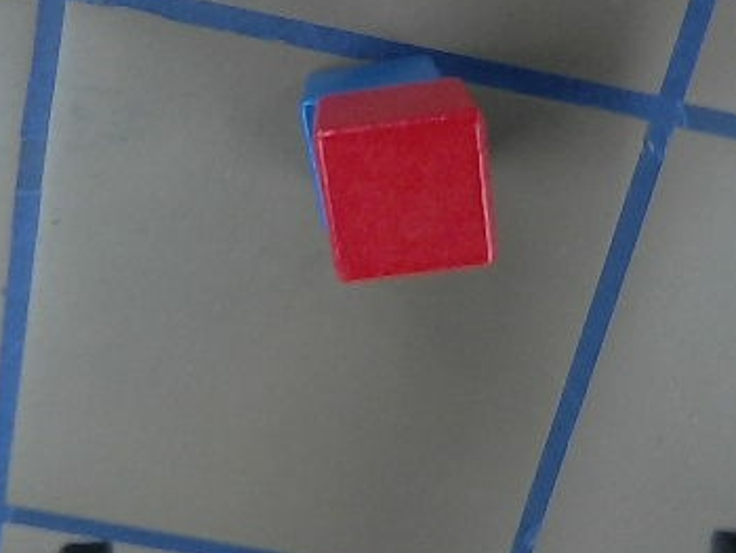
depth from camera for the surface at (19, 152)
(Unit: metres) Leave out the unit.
0.376

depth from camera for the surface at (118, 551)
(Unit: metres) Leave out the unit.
0.449

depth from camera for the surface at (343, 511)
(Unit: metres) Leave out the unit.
0.443

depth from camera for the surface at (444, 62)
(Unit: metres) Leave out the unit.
0.366

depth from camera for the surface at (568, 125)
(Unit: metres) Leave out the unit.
0.377

